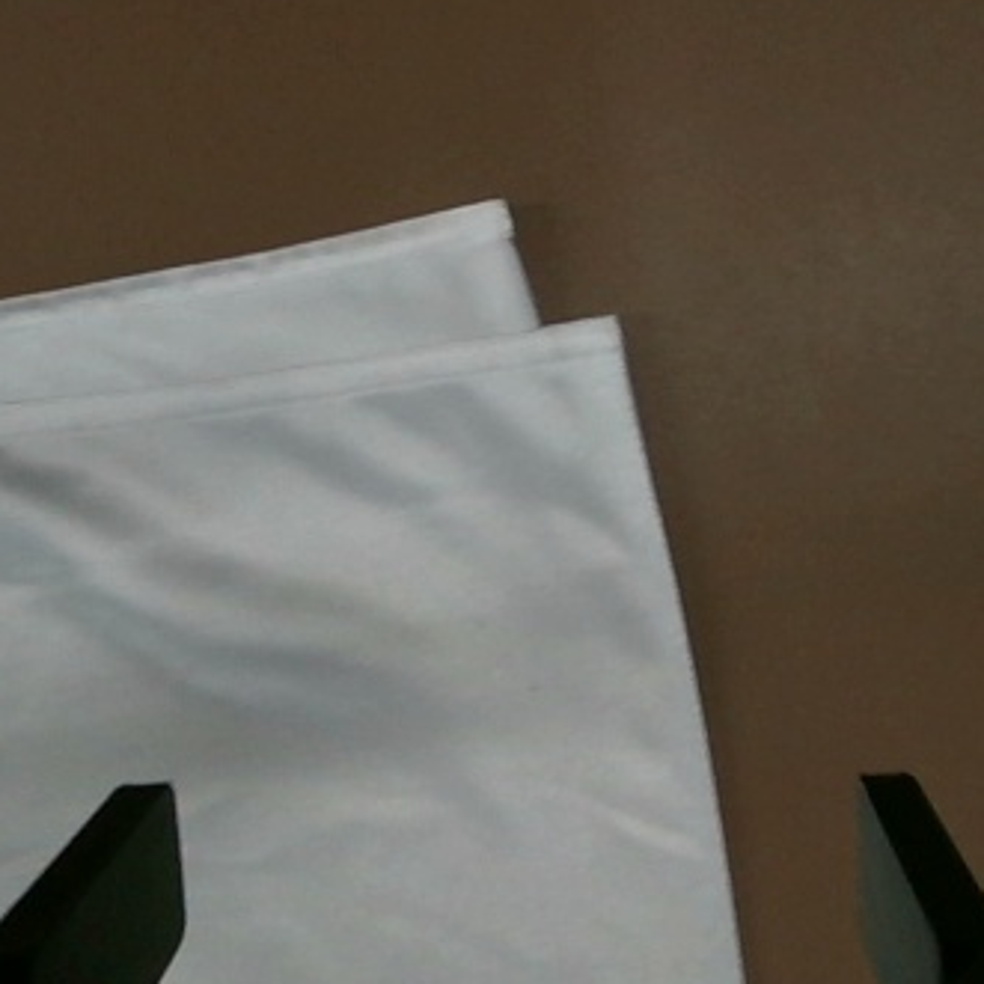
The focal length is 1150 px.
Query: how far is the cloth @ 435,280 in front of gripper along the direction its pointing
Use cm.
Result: approx. 18.5 centimetres
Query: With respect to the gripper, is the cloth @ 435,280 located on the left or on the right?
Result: left
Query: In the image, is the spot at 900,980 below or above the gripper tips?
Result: below
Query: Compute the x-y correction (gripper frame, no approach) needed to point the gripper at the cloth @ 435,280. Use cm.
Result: left: 3.5 centimetres; up: 6.7 centimetres
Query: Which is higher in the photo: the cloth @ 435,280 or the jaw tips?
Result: the cloth @ 435,280
